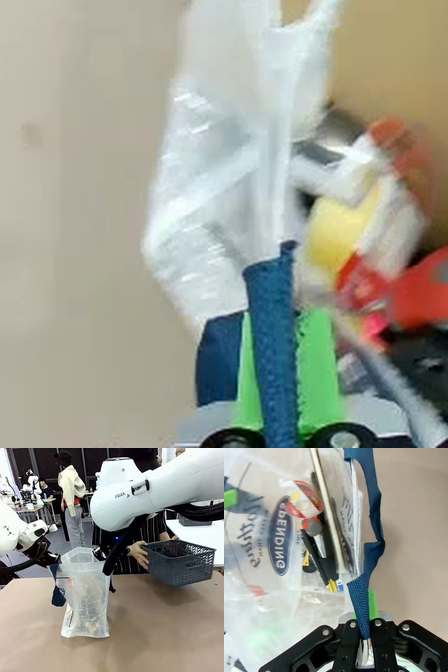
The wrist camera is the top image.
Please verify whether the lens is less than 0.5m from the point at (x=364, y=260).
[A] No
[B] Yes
[B] Yes
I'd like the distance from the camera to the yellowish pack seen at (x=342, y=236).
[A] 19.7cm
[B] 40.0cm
[A] 19.7cm
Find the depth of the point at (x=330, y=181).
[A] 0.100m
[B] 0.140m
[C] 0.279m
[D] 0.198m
[D] 0.198m
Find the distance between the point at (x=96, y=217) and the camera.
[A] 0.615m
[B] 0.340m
[B] 0.340m
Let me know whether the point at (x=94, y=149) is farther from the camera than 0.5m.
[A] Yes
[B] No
[B] No
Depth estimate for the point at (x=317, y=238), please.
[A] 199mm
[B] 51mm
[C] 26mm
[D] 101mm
[A] 199mm
